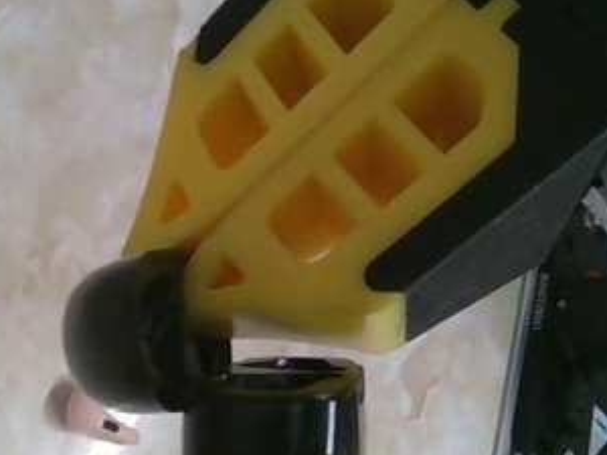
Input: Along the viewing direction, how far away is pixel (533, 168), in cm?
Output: approx. 9.8 cm
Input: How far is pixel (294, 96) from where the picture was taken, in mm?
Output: approx. 121 mm
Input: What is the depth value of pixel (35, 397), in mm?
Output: approx. 265 mm
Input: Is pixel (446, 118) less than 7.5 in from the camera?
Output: yes
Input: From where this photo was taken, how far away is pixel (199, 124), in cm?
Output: approx. 11.7 cm
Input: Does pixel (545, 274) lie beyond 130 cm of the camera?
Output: no
